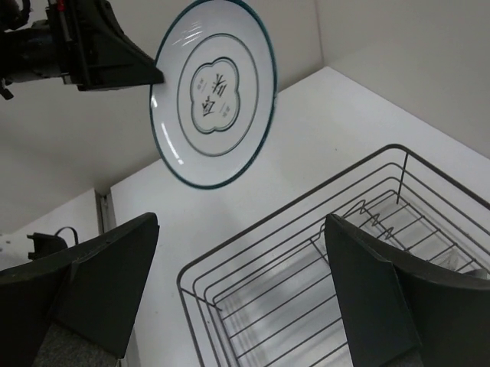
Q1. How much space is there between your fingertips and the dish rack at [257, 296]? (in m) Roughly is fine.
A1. 0.38

